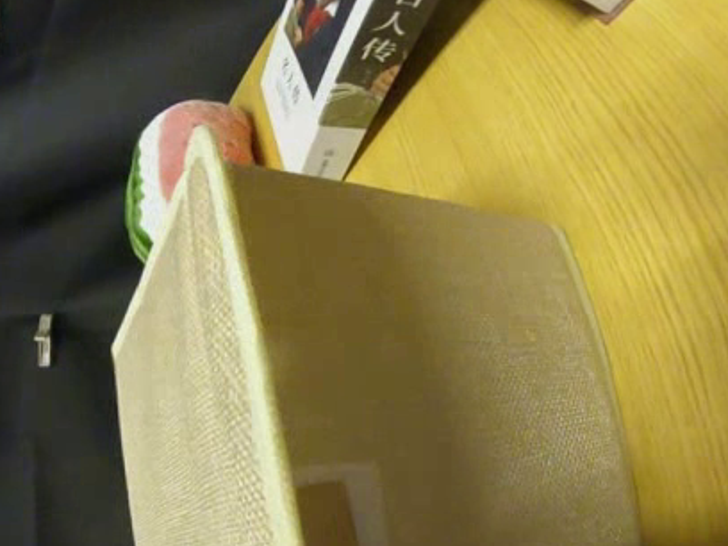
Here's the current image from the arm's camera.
<question>How far is the wooden table at (595, 127) from me, looking through this camera in cm?</question>
<answer>26.8 centimetres</answer>
<question>How much larger is the depth of pixel (252, 49) than that of the upright book at (352, 22) in cm?</question>
<answer>40.0 centimetres</answer>
<question>Depth estimate for the beige fabric storage box at (452, 361), please. (in cm)</question>
<answer>18.9 centimetres</answer>
<question>i need the depth for pixel (536, 275)
(in cm)</question>
<answer>24.3 centimetres</answer>
